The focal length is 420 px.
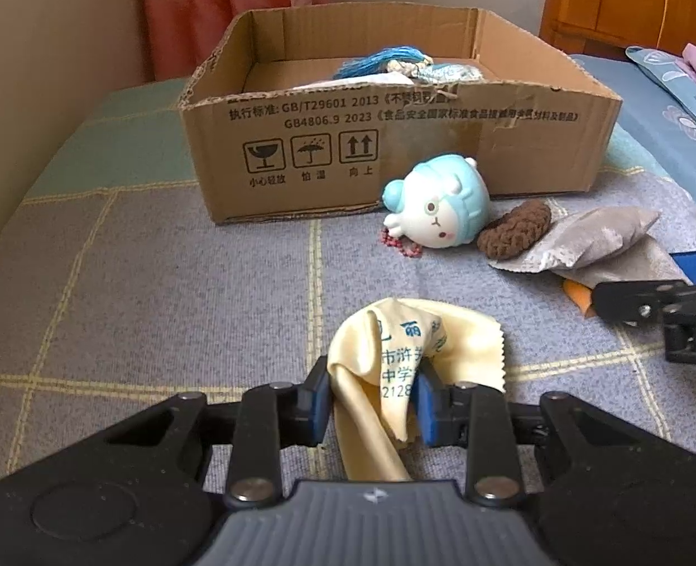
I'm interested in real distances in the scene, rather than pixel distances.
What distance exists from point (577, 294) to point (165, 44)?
26.99 inches

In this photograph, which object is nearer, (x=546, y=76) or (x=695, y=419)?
(x=695, y=419)

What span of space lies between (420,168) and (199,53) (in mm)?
576

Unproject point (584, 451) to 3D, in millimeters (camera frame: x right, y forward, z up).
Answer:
(44, 65, -32)

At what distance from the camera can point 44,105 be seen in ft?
1.007

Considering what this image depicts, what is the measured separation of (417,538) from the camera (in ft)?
0.164

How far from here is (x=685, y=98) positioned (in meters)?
0.649

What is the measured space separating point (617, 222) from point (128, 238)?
0.888ft

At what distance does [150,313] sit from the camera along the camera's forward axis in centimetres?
19.2

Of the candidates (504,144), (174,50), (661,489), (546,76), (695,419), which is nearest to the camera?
(661,489)

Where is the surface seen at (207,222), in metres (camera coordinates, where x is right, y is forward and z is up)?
(-0.083, 0.235, 0.035)

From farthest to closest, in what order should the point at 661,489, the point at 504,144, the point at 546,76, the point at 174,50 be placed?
the point at 174,50 > the point at 546,76 > the point at 504,144 > the point at 661,489

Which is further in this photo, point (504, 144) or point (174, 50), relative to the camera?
point (174, 50)

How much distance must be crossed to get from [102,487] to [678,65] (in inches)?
47.26

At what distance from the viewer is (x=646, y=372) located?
0.528 feet

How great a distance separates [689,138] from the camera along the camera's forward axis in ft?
1.903

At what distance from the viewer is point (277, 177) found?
0.694ft

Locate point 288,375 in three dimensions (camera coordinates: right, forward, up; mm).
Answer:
(-25, 171, -39)

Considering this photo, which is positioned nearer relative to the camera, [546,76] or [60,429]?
[60,429]

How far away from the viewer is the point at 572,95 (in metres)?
0.188

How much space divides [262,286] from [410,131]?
4.25 inches

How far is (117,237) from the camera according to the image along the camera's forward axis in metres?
0.229

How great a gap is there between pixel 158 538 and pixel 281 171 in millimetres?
188
